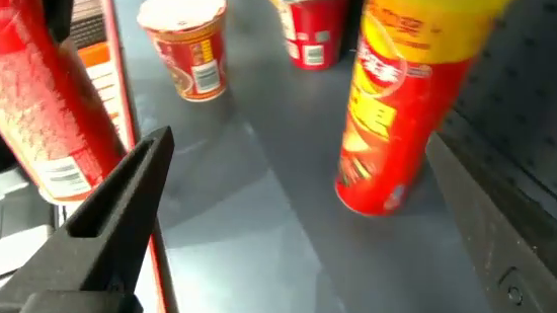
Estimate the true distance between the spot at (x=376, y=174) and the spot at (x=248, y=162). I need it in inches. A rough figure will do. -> Somewhere around 6 in.
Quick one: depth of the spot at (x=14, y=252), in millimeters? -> Its depth is about 413 mm.
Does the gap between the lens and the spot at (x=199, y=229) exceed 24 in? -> no
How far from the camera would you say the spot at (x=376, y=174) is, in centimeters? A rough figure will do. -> 27 cm, roughly.
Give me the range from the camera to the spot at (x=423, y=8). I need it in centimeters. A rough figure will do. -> It's roughly 15 cm from the lens.
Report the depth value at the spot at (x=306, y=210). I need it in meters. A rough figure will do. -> It's about 0.32 m away.
